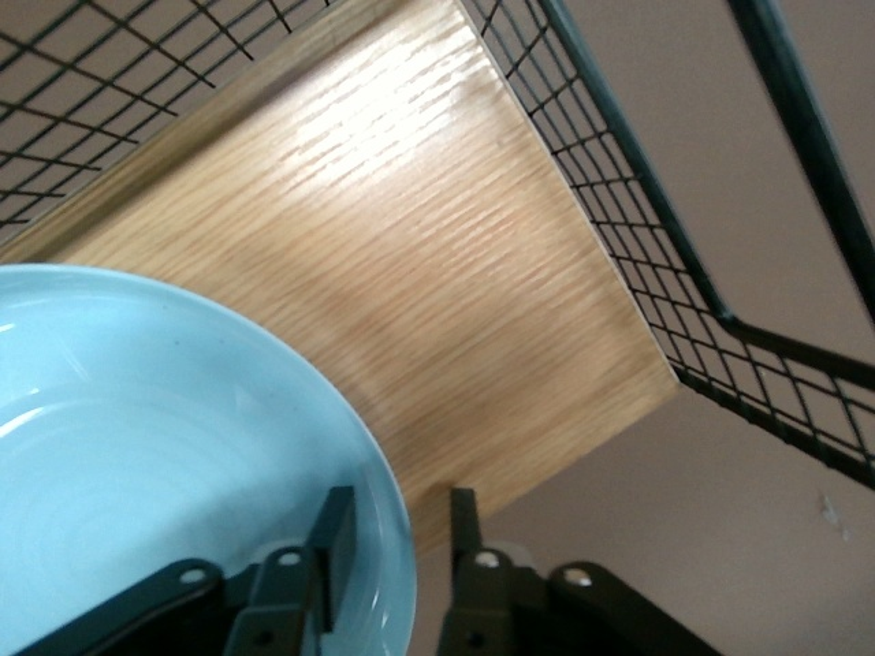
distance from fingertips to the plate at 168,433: 0.075 m.
